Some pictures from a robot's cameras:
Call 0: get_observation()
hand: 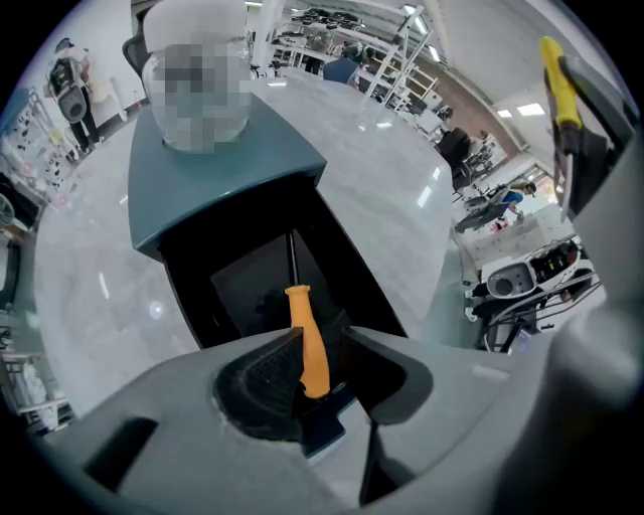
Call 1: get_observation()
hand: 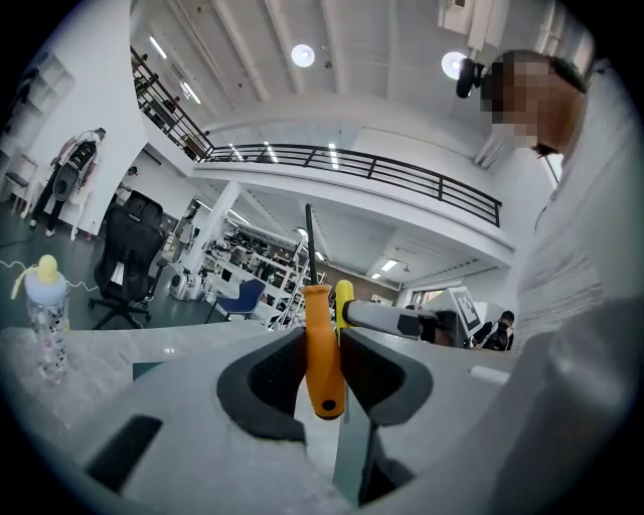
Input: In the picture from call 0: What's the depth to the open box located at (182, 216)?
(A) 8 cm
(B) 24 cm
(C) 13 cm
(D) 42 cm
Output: A
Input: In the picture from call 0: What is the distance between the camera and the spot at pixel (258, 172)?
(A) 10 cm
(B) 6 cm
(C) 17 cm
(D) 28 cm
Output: A
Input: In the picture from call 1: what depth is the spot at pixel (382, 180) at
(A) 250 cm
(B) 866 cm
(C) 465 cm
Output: A
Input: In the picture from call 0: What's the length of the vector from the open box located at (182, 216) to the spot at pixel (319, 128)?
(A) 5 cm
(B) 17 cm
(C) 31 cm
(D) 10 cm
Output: C
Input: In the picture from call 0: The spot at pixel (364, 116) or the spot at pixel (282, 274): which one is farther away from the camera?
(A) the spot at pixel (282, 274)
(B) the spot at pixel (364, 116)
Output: B
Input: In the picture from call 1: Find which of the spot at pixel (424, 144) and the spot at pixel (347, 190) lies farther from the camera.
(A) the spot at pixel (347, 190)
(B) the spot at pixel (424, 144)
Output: B
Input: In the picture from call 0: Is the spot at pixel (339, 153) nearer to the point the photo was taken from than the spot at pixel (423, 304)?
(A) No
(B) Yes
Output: A
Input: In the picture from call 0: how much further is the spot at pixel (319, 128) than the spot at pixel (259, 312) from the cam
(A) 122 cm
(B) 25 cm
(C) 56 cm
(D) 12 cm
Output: D
